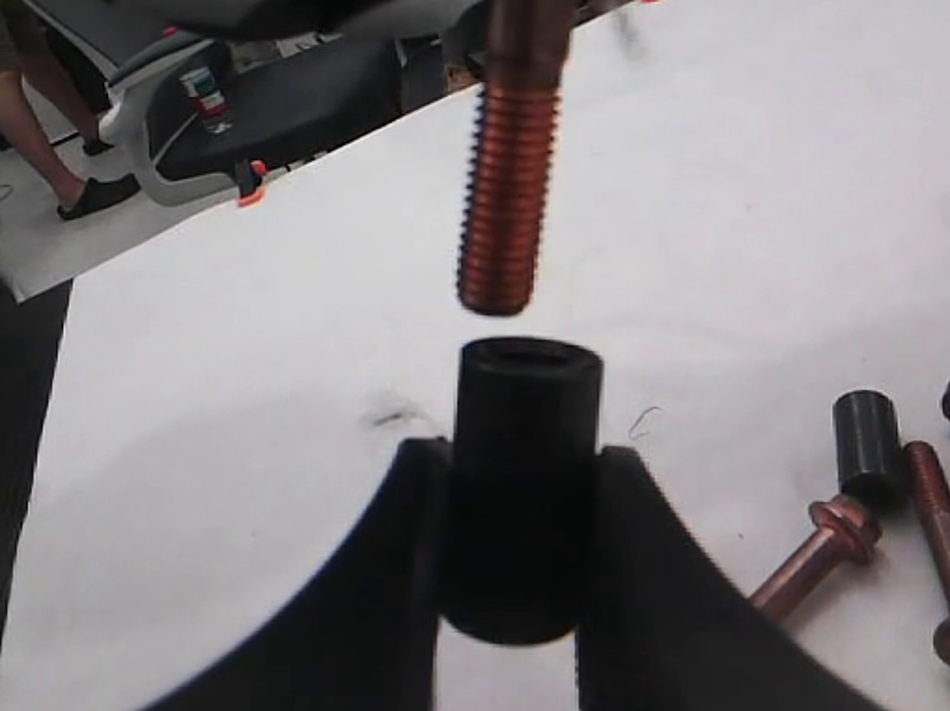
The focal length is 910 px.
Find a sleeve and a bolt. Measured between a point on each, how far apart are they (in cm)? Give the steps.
Sleeve: pixel (530, 390), depth ≈ 10.9 cm
Bolt: pixel (508, 178), depth ≈ 10.3 cm
Difference across the image ≈ 2.5 cm
Depth difference = 10.9 - 10.3 = 0.6 cm
Total distance = sqrt(difference across the image^2 + depth difference^2) = sqrt(2.5^2 + 0.6^2) = 2.6 cm
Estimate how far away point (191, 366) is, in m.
0.479
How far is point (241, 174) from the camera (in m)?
0.670
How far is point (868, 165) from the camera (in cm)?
39.4
